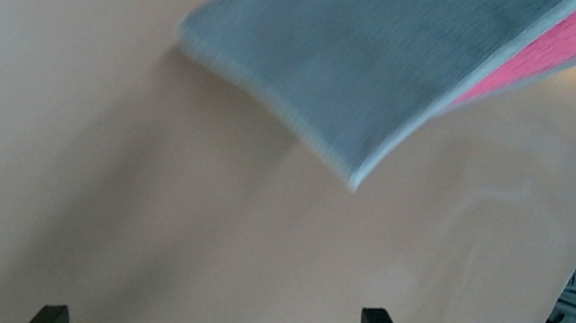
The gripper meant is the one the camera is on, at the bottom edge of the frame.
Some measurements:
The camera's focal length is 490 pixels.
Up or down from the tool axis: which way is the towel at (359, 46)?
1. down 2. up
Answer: 2. up
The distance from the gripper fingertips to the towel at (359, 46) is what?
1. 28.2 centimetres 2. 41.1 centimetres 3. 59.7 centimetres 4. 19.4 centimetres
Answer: 4. 19.4 centimetres
